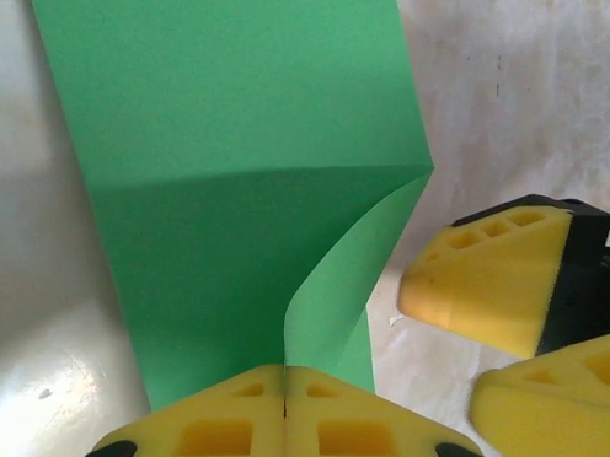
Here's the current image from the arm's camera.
the camera and the point at (111, 323) less than 300 millimetres apart? (yes/no) yes
Check: the point at (27, 335) nearer than 200 millimetres to camera? (yes/no) yes
The point at (506, 210) vs the point at (404, 187), which is nearer the lens? the point at (404, 187)
Q: distance between the point at (506, 210) and the point at (404, 187)? 62 millimetres
how far is it the point at (520, 451) to the point at (27, 335) 112 millimetres
